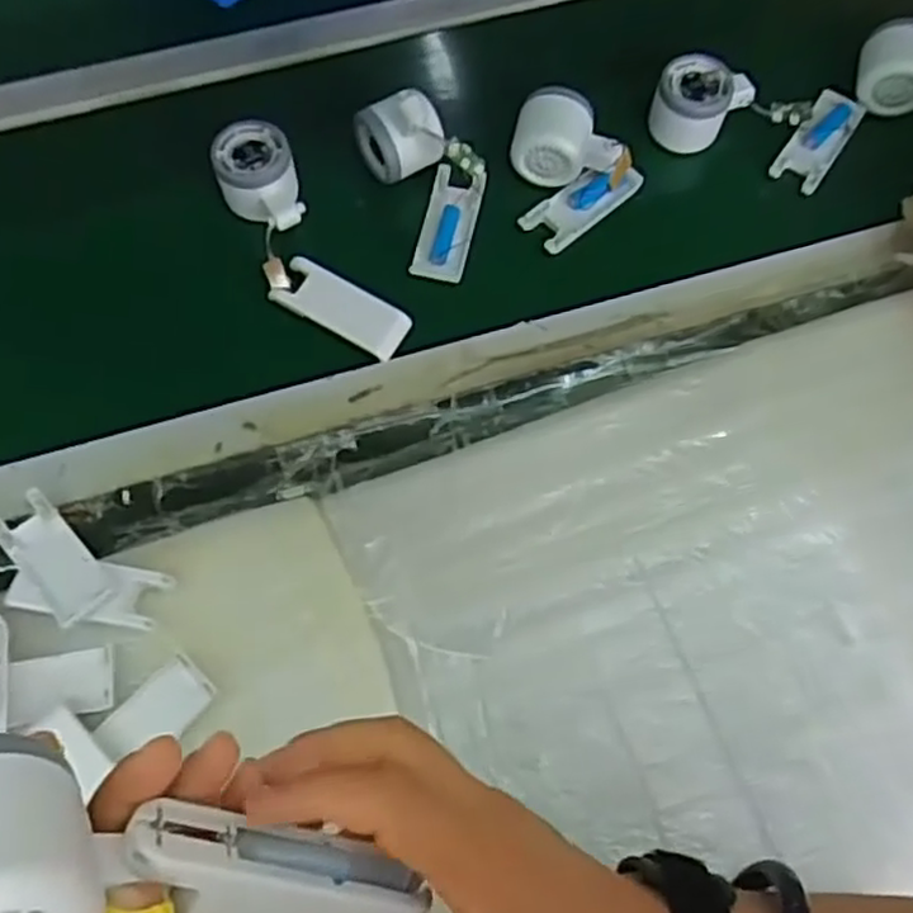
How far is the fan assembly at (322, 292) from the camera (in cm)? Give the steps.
Endpoints: (225, 127), (384, 361)
Physical span ≈ 21.3 cm
Span in the image = √((384 − 225)² + (361 − 127)²) = 283 px
Focal length ≈ 850 px
Depth = focal length × physical span / span in the image = 850 × 21.3 / 283 = 64.0 cm
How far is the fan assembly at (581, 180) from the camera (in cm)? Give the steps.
Endpoints: (525, 100), (614, 211)
Physical span ≈ 11.1 cm
Span in the image = √((614 − 525)² + (211 − 100)²) = 142 px
Depth = focal length × physical span / span in the image = 850 × 11.1 / 142 = 66.4 cm
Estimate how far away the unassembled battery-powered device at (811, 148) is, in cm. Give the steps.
Endpoints: (655, 89), (843, 149)
Physical span ≈ 16.2 cm
Span in the image = √((843 − 655)² + (149 − 89)²) = 197 px
Depth = focal length × physical span / span in the image = 850 × 16.2 / 197 = 69.9 cm
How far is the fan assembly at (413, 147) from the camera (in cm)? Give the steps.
Endpoints: (383, 99), (459, 283)
Physical span ≈ 15.2 cm
Span in the image = √((459 − 383)² + (283 − 99)²) = 199 px
Depth = focal length × physical span / span in the image = 850 × 15.2 / 199 = 64.9 cm
